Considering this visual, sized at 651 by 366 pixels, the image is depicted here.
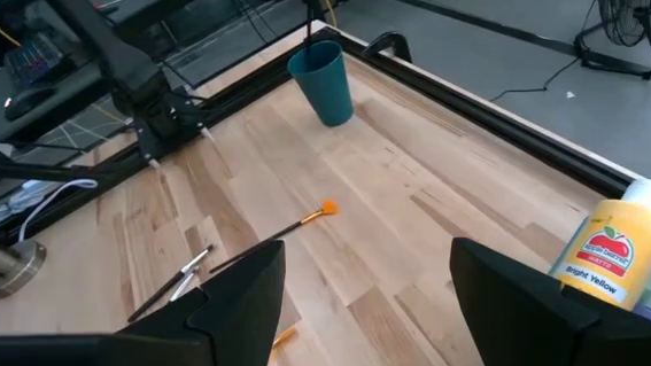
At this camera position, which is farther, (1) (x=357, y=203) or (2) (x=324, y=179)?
(2) (x=324, y=179)

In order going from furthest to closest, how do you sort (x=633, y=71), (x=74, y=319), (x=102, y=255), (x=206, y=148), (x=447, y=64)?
(x=447, y=64) > (x=633, y=71) > (x=206, y=148) > (x=102, y=255) > (x=74, y=319)

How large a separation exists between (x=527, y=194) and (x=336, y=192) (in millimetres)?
226

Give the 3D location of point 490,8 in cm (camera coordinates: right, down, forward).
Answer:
(105.6, -111.3, 233.2)

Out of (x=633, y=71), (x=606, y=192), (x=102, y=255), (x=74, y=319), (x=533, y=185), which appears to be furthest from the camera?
(x=633, y=71)

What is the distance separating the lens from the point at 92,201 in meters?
0.68

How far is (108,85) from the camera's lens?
0.61 metres

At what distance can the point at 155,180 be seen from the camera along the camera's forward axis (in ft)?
2.15

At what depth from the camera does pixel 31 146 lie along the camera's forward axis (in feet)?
2.93

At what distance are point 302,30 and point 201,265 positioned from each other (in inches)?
24.55

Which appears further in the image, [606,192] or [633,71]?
[633,71]

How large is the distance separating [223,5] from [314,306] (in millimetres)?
3742

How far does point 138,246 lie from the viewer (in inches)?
21.73

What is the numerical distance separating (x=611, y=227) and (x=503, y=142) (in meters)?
0.22

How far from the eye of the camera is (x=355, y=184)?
0.49 meters

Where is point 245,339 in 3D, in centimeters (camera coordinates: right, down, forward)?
(-1.6, 3.0, 7.2)

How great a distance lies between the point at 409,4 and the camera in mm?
2736

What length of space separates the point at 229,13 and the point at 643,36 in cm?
322.6

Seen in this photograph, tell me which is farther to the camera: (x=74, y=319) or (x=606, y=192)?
(x=74, y=319)

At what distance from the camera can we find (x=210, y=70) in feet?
10.05

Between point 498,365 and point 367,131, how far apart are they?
19.24 inches

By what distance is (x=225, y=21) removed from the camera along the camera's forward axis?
356.5cm

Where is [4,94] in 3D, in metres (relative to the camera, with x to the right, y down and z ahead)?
(-0.876, -0.241, 1.042)
